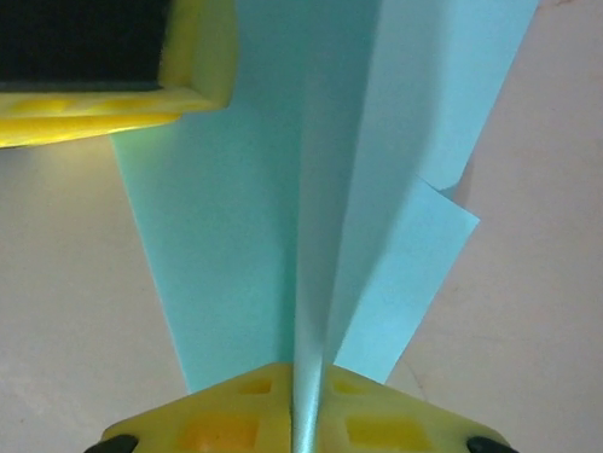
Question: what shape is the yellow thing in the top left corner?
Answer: It looks blocky with rounded edges, and it's cut off by the frame.

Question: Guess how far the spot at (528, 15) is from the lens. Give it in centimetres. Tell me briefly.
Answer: The camera is separated from the spot at (528, 15) by 11.3 cm.

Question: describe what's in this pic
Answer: A wrist-camera view of yellow gripper fingers at the bottom around the edge of a folded light-blue paper, with a yellow and black object at the top left and a plain pale surface behind.

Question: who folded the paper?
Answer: Can't tell from the photo.

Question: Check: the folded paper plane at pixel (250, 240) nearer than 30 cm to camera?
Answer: yes

